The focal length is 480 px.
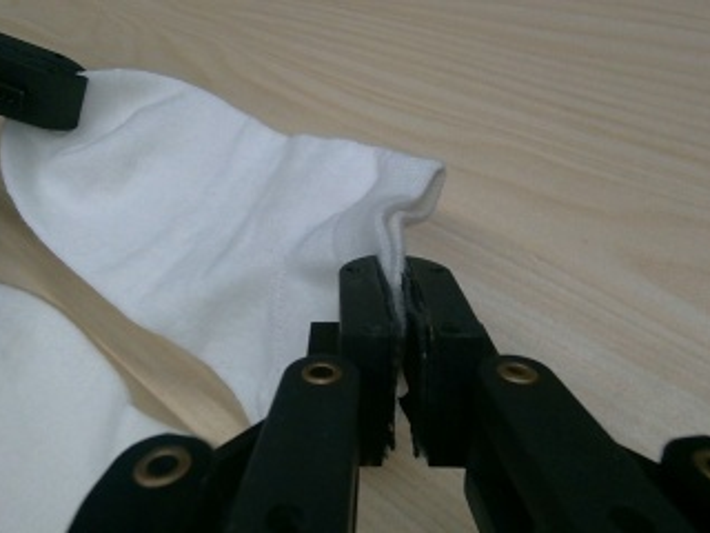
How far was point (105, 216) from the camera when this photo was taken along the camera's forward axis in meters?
0.182

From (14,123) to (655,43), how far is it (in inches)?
10.34

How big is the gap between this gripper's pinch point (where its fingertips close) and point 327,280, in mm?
27

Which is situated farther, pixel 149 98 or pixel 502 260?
pixel 149 98

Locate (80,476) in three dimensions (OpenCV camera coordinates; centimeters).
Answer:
(-8.3, 6.3, 14.3)

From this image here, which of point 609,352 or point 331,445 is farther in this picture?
point 609,352

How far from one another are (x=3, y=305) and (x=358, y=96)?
167mm

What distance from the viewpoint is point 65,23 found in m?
0.295

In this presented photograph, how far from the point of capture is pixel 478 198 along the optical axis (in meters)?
0.177

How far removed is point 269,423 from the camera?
60 mm

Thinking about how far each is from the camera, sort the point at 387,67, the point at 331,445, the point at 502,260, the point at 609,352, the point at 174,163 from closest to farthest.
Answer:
the point at 331,445 < the point at 609,352 < the point at 502,260 < the point at 174,163 < the point at 387,67

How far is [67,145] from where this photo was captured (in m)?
0.183

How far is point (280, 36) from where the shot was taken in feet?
0.823

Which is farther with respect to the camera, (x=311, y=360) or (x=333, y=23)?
(x=333, y=23)

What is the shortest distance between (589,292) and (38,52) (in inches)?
8.25

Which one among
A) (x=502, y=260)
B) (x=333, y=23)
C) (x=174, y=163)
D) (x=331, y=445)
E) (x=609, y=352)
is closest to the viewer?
(x=331, y=445)

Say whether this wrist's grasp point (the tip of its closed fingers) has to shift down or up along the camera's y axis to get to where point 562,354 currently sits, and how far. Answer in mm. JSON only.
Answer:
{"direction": "down", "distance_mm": 19}

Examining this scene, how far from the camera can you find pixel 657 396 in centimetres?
13.3

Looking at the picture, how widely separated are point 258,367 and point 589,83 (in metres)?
0.173

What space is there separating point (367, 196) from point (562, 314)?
0.230ft

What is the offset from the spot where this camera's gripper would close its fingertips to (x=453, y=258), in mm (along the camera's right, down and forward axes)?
(27, -9, 53)

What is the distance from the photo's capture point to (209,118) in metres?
0.190

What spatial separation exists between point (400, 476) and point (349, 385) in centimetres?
7.6

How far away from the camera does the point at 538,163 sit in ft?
0.595

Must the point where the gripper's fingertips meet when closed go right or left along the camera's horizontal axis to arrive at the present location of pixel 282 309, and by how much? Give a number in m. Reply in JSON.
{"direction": "left", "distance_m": 0.029}

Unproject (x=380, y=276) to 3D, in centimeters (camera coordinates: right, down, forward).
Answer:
(0.5, 0.2, 10.0)

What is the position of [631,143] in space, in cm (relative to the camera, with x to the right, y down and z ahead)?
(10.3, -4.6, 18.0)
